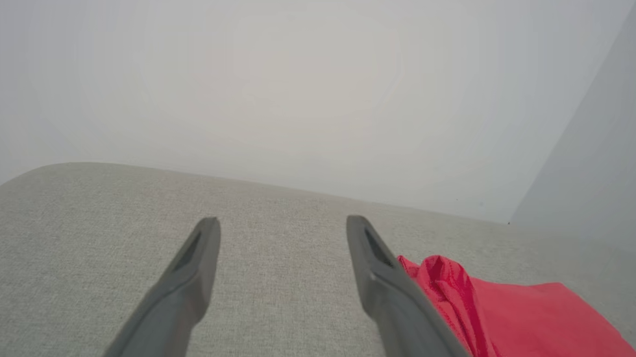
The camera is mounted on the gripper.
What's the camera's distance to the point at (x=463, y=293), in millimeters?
263
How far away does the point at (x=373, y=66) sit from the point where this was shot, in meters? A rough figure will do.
0.60
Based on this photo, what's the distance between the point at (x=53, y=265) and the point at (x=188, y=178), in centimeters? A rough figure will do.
19
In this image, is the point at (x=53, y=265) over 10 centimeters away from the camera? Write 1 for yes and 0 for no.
1
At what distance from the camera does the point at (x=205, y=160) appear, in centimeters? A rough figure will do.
64
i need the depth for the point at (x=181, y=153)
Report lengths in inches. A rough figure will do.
24
